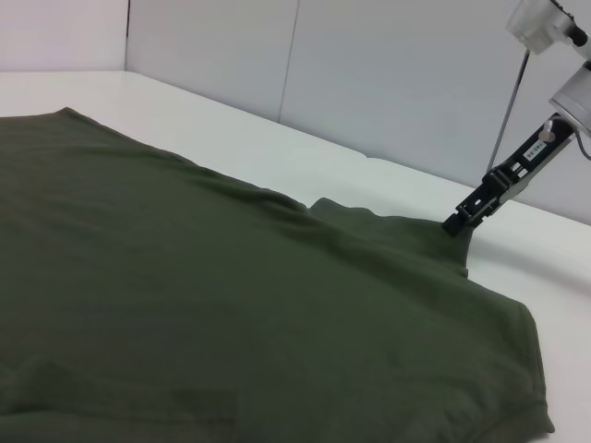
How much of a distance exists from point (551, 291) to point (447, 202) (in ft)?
0.752

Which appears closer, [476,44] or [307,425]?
[307,425]

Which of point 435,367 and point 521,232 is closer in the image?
point 435,367

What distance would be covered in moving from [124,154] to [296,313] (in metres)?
0.370

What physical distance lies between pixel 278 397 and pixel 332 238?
0.237 meters

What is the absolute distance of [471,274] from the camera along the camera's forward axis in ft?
1.803

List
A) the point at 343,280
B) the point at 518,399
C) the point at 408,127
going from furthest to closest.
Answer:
the point at 408,127 > the point at 343,280 > the point at 518,399

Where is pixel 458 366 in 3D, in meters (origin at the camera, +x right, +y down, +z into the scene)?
(0.119, 0.100, 0.398)

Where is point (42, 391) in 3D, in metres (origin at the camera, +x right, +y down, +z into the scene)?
(-0.132, 0.089, 0.304)

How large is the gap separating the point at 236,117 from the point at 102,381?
28.15 inches

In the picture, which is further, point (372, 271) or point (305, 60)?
point (305, 60)

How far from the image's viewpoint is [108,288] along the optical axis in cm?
41.1

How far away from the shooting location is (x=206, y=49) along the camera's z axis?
1044 mm

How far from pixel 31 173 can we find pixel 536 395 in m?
0.504

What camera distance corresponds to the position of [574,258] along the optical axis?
64.0 centimetres

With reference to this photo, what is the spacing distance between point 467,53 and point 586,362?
49.9cm

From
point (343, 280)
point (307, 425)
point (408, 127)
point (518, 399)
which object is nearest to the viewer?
point (307, 425)

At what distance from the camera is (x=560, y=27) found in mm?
513

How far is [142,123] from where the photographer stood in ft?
2.738

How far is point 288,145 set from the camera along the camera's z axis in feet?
2.885

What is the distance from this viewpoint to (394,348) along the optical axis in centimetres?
40.5

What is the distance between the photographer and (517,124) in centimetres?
78.5

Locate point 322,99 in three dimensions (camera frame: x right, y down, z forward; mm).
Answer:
(56, -211, 943)
